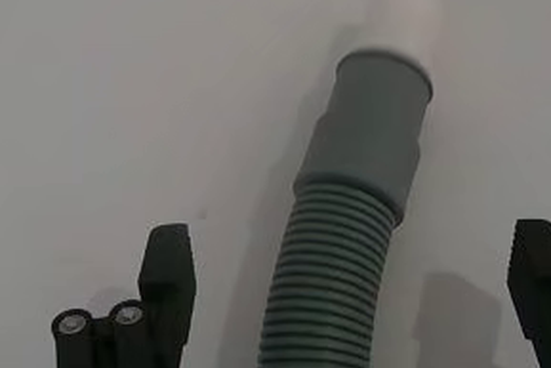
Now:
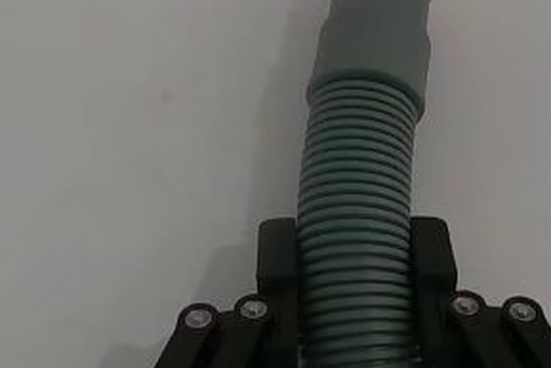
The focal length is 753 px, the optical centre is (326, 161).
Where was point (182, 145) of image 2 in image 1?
[222, 262]
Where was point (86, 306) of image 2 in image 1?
out of view
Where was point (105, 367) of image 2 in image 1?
out of view
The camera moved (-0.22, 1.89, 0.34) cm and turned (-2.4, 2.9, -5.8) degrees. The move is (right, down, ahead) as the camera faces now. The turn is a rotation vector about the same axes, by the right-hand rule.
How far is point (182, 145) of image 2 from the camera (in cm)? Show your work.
Same point in image 1: (222, 262)
Lens distortion: small
With the camera's turn undone = (222, 262) rotated by (2.4, -2.9, 5.8) degrees = (175, 218)
Parallax in y = 218 − 145 = 73 px
Pixels from centre = 218 − 161 = 57 px
Depth = (focal length × move down − pixels from centre × move ahead) ÷ parallax = (753 × 1.89 − 57 × 0.34) ÷ 73 = (1423.17 − 19.38) ÷ 73 = 1403.79 ÷ 73 = 19.2 cm
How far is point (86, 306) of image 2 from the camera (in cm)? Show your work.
Same point in image 1: out of view, so can't triangulate
Estimated depth ≈ 17.5 cm
